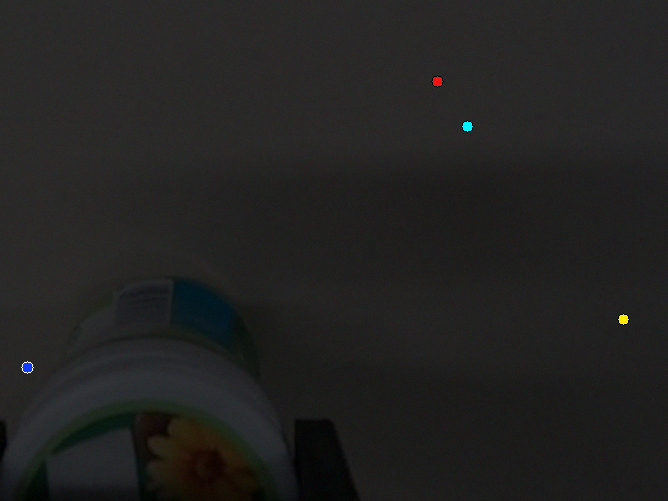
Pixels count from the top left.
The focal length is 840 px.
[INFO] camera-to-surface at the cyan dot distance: 9 inches.
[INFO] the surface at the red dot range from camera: 8 inches.
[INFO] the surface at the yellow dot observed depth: 9 inches.
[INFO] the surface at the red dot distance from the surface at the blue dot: 5 inches.
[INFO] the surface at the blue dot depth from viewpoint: 9 inches.
